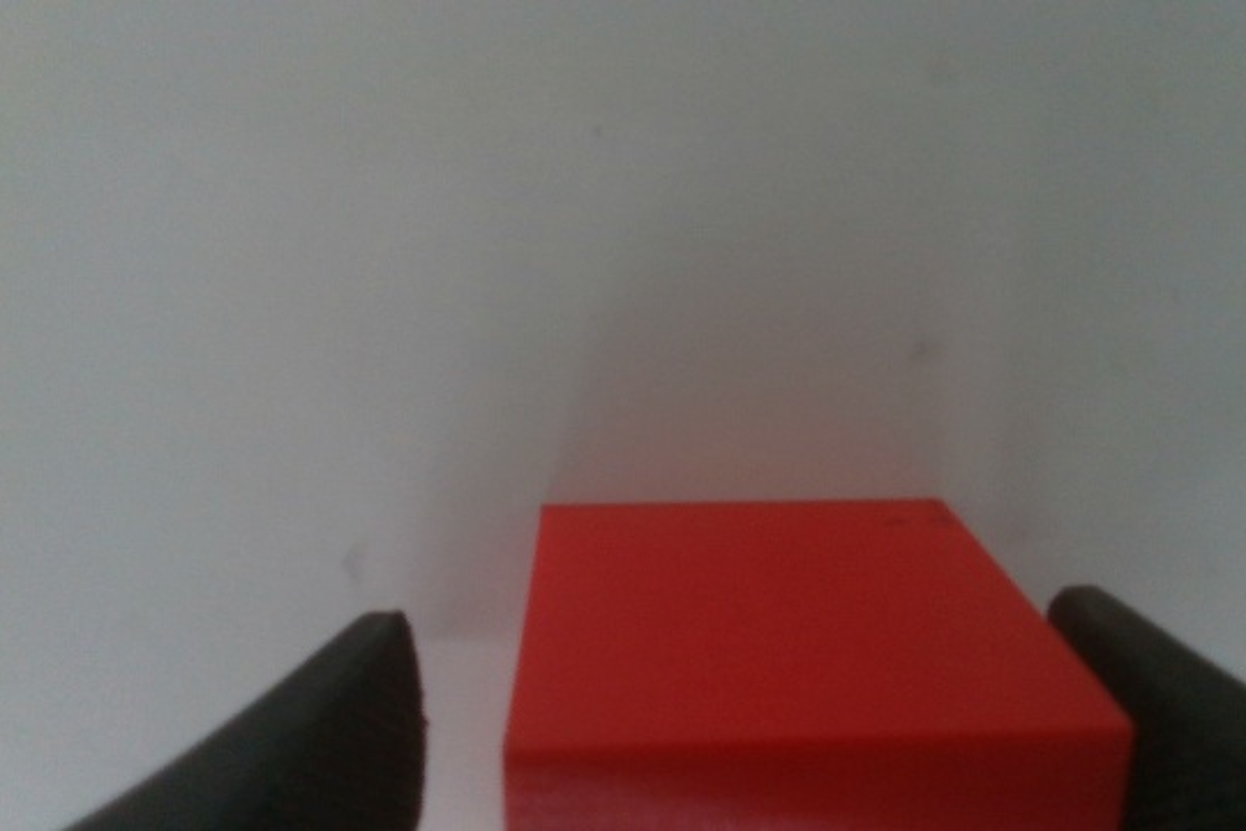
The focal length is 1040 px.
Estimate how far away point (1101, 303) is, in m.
0.135
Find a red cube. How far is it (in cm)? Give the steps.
Pixel: (806, 659)
Opposite edges: (518, 665), (1083, 665)
Apparent size = 1083 - 518 = 565 px
True size ≈ 5.3 cm
Depth = focal length * true size / apparent size = 1040 * 5.3 / 565 = 9.8 cm
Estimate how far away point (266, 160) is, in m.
0.121
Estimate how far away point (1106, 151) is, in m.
0.131
